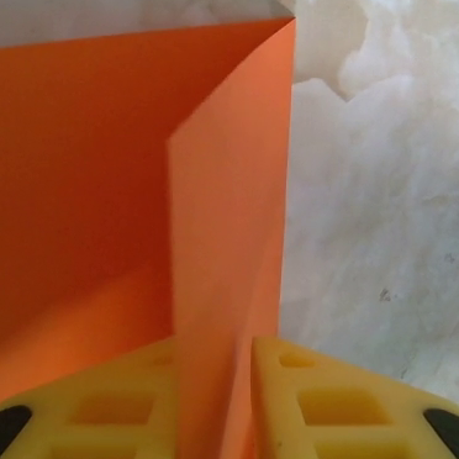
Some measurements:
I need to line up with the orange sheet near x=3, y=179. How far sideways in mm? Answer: left by 41 millimetres
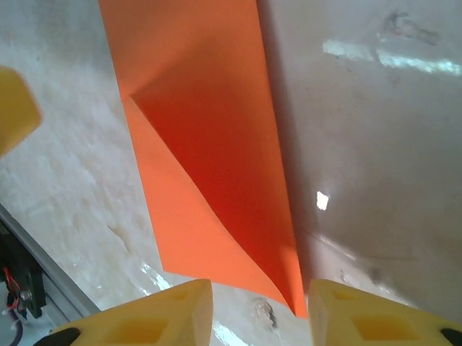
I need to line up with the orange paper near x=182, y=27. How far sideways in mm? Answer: left by 29 millimetres
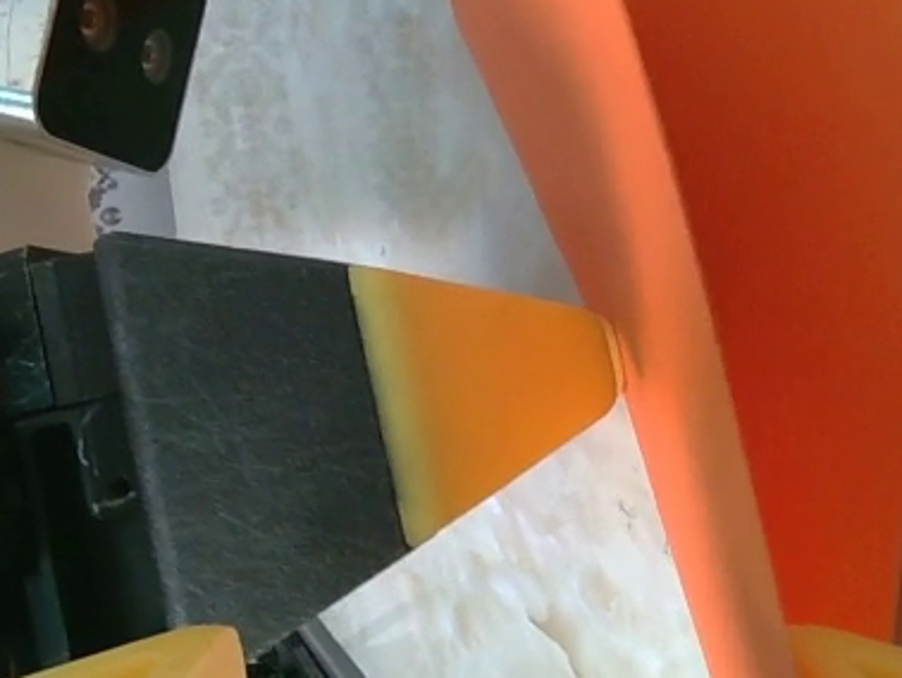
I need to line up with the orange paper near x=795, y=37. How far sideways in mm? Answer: right by 41 millimetres
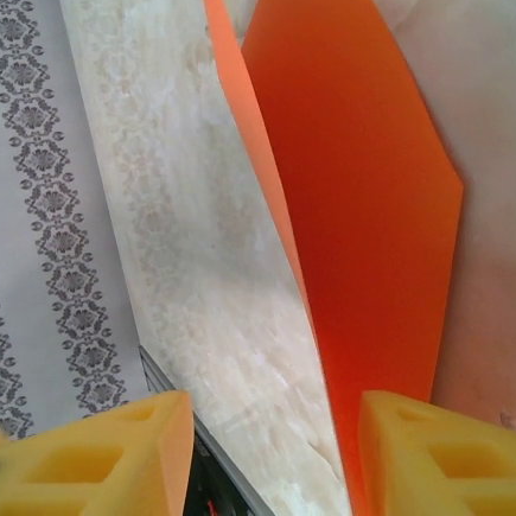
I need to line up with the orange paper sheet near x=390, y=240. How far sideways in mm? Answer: right by 30 millimetres
